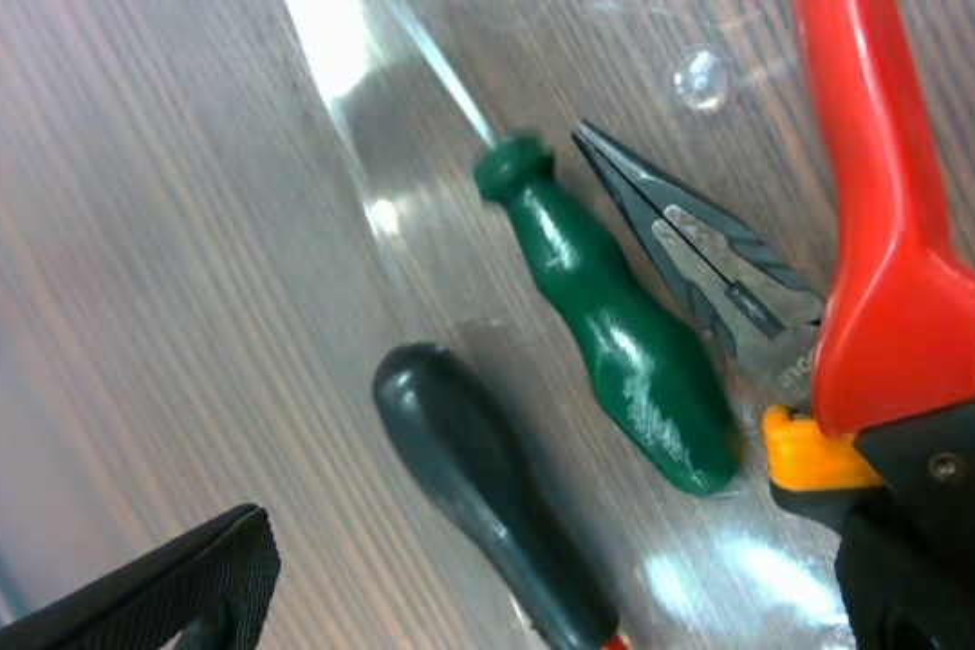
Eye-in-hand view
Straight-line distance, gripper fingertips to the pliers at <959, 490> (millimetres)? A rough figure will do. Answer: 58 mm
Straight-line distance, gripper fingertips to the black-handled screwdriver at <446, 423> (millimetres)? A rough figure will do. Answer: 35 mm
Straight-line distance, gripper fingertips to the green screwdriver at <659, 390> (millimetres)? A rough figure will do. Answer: 29 mm
